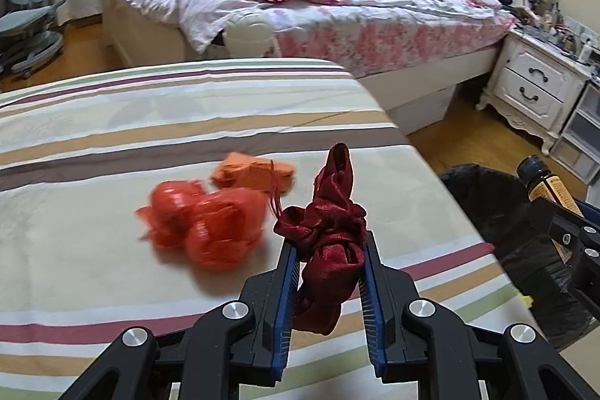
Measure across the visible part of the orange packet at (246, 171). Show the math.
Physical span ≈ 5.7 cm
Endpoints: (216, 168), (293, 176)
Apparent span = √((293 - 216)² + (176 - 168)²) = 77 px
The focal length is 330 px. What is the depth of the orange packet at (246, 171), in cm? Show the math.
Distance = focal length · physical span / apparent span = 330 · 5.7 / 77 = 24.4 cm
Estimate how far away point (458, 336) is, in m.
0.067
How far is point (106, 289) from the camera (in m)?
0.154
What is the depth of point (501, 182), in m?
0.439
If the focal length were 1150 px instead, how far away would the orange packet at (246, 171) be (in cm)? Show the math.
Distance = focal length · physical span / apparent span = 1150 · 5.7 / 77 = 85.1 cm
